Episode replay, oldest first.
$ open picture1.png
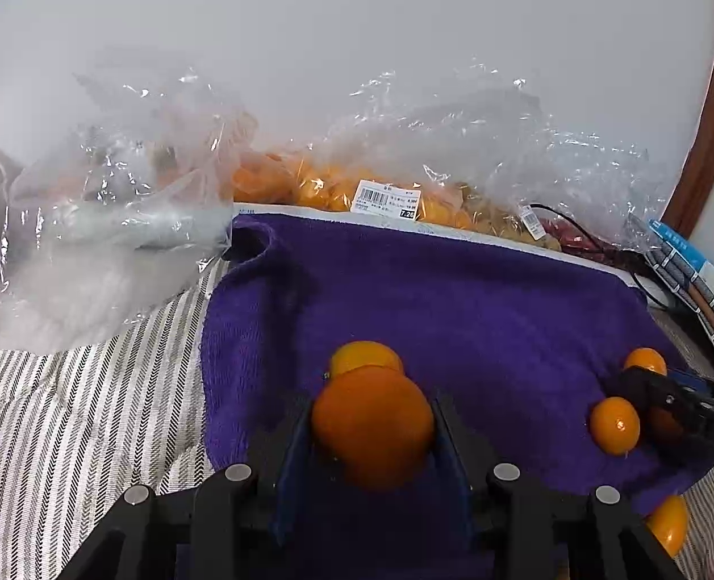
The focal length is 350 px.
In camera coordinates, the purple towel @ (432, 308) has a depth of 22.9 centimeters.
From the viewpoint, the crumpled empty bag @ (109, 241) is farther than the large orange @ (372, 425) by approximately 6.2 centimeters.
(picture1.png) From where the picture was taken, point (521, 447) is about 15.4 centimeters away.
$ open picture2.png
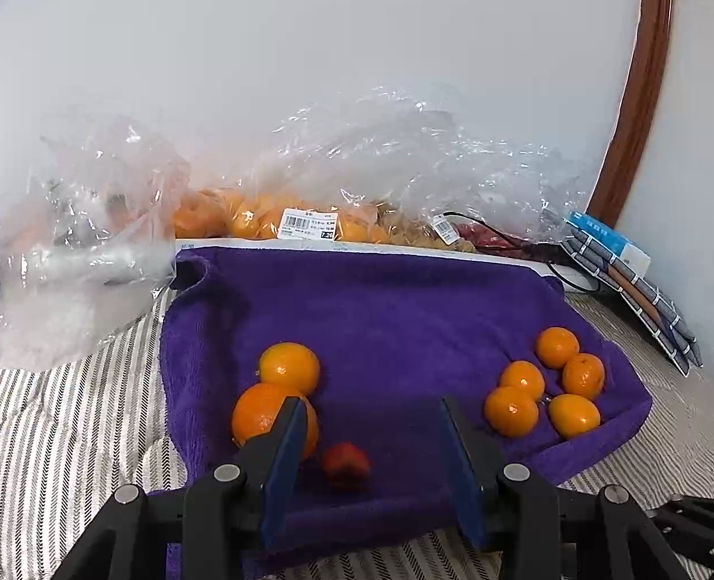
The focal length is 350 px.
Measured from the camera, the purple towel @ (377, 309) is 28.5 centimeters away.
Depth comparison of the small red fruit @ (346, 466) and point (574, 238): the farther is point (574, 238).
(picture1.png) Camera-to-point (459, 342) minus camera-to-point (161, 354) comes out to 4.3 centimeters.
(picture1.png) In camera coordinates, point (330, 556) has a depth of 10.3 centimeters.
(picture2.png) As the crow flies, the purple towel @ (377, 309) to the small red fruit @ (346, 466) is 15.3 centimeters.
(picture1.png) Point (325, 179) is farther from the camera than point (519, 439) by 15.1 centimeters.
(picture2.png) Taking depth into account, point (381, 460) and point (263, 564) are 8.6 centimeters apart.
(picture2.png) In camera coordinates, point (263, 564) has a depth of 10.7 centimeters.
